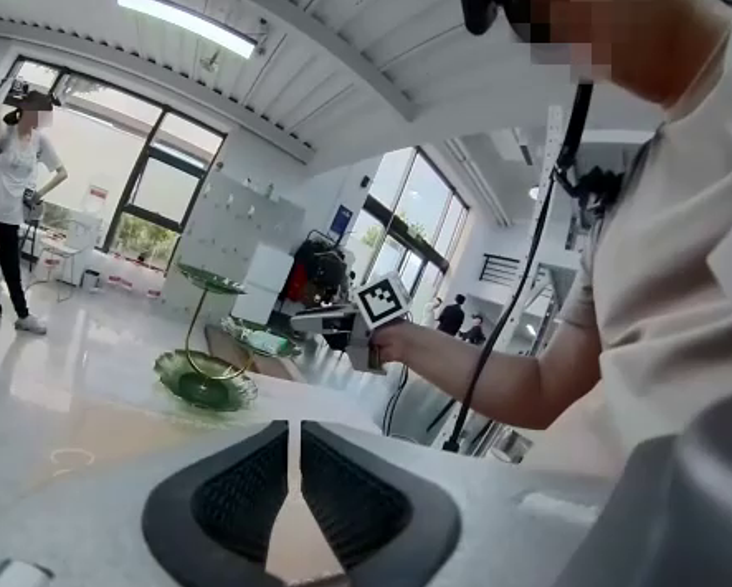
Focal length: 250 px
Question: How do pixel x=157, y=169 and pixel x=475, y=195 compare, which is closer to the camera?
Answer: pixel x=157, y=169

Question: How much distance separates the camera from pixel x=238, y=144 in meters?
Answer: approx. 2.78 metres

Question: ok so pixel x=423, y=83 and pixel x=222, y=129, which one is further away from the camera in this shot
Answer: pixel x=222, y=129

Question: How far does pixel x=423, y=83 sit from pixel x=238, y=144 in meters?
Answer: approx. 2.42 metres

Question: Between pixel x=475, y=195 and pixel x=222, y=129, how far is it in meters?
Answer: approx. 5.44 metres

